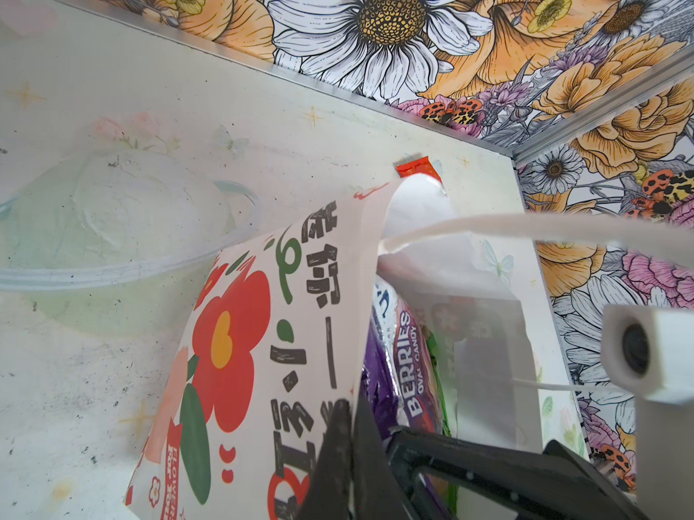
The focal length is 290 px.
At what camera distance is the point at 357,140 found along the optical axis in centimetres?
51.0

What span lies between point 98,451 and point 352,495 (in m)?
0.313

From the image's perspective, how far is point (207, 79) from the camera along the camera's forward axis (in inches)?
15.72

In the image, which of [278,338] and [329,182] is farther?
[329,182]

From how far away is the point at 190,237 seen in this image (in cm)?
34.3

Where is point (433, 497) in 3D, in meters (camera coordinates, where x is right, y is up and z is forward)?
(0.036, -0.093, 0.125)

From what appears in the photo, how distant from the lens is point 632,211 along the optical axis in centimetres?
62.8

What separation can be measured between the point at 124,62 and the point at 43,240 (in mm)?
219

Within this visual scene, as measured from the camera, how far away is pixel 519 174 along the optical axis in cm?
84.1

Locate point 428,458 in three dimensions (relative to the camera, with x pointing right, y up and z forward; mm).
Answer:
(34, -77, 124)

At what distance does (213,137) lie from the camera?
384 millimetres

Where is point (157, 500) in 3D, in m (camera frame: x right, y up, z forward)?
(-0.112, -0.133, 0.180)

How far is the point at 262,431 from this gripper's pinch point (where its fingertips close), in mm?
36

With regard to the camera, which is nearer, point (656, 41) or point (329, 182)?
point (329, 182)

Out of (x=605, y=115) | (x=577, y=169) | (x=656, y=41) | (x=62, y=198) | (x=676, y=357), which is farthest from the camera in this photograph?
(x=577, y=169)

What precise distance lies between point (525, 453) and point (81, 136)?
1.486ft

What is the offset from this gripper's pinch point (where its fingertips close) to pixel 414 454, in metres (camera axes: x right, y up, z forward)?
(0.028, -0.029, 0.030)

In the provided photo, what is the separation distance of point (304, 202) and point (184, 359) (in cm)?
28.0

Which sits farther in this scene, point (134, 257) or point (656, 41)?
point (656, 41)

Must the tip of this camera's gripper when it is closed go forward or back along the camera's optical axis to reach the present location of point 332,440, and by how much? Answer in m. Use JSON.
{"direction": "back", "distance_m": 0.019}

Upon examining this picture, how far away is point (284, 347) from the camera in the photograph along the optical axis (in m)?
0.110

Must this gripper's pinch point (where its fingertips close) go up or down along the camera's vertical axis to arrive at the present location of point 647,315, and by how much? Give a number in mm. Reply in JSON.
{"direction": "up", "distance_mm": 29}

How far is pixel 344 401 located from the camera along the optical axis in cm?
8.4

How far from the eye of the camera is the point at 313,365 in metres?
0.096

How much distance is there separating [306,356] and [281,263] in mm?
42

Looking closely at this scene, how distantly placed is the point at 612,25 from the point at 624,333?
2.082ft

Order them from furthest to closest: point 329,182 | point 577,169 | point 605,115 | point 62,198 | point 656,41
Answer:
point 577,169 → point 605,115 → point 656,41 → point 329,182 → point 62,198
